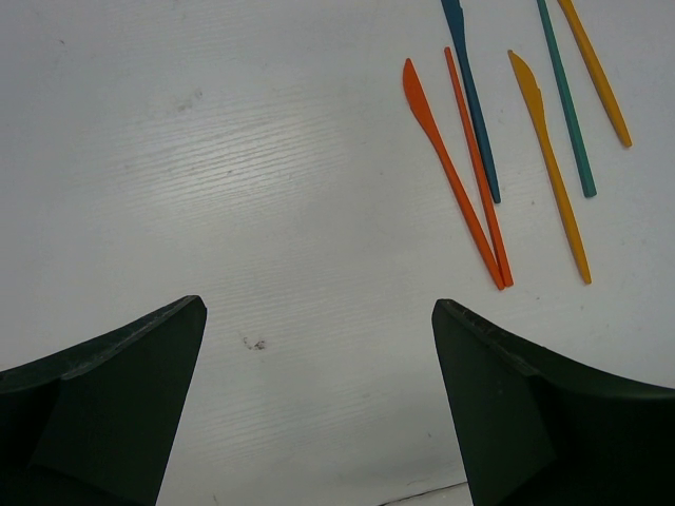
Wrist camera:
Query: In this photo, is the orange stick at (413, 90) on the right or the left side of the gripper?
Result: right
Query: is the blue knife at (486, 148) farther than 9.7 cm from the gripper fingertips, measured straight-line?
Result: yes
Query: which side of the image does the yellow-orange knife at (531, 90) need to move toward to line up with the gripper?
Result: left
